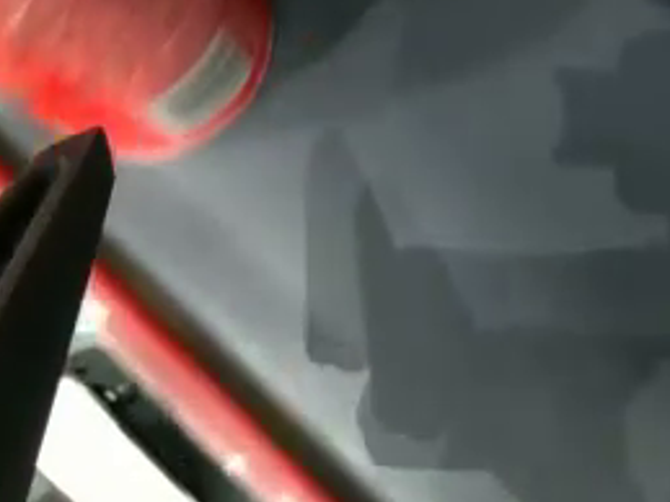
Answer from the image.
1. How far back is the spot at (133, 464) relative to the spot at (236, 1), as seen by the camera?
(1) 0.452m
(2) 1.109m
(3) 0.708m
3
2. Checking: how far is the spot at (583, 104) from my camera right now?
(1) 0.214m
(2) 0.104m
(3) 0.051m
1
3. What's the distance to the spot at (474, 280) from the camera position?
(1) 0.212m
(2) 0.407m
1
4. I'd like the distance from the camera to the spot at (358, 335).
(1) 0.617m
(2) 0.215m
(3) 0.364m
2
